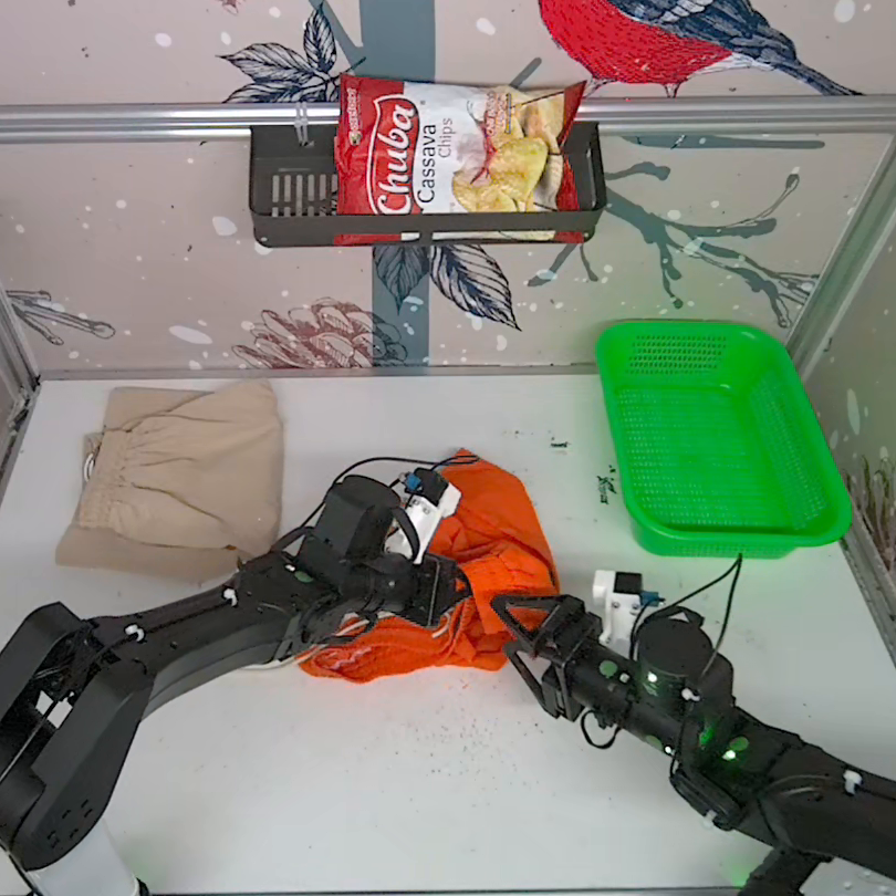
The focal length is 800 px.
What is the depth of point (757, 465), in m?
1.121
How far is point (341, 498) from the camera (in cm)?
69.4
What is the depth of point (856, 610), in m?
0.985
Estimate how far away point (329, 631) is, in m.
0.687
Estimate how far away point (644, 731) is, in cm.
68.7
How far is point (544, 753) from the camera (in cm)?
86.9
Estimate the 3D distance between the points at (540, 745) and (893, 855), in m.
0.391
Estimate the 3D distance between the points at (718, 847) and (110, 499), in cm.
79.7
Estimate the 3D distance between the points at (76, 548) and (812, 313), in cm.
108.0
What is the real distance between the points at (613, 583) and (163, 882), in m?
0.531
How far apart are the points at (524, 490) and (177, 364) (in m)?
0.571
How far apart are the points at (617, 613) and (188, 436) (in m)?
0.619
